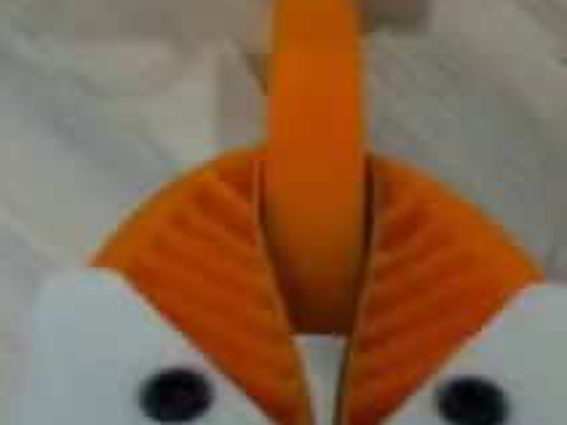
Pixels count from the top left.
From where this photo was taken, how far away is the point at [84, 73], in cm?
~25.5 cm

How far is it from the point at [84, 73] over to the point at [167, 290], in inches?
~4.2 in

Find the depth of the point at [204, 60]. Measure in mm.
~252 mm

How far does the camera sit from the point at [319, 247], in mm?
~181 mm

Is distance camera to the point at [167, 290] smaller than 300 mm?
Yes

